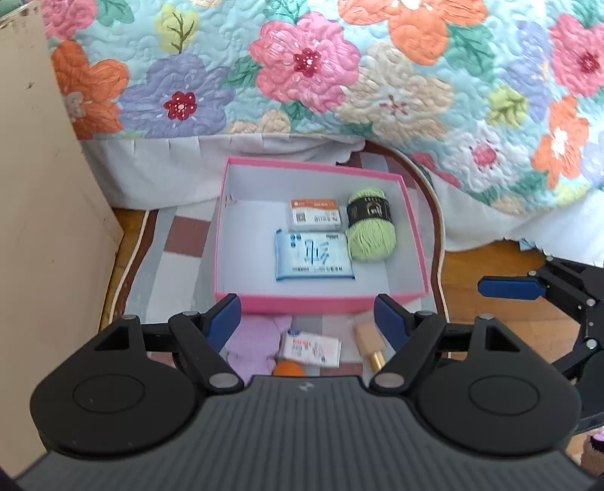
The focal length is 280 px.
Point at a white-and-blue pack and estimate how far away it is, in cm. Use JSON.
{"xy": [305, 254], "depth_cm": 43.9}
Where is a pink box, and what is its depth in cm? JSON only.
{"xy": [259, 188], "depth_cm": 45.3}
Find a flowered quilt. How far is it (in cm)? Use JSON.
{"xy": [489, 93], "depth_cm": 26.7}
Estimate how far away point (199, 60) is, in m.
0.292
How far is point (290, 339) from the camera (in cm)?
37.0
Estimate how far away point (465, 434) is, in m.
0.039
